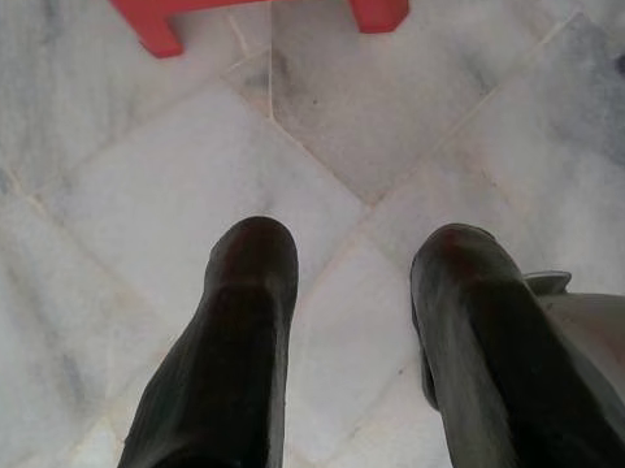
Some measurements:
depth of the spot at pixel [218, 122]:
670 millimeters
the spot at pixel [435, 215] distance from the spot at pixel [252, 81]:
284 millimeters
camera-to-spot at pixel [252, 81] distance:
663 millimeters
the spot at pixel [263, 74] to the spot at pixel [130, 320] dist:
362 millimeters
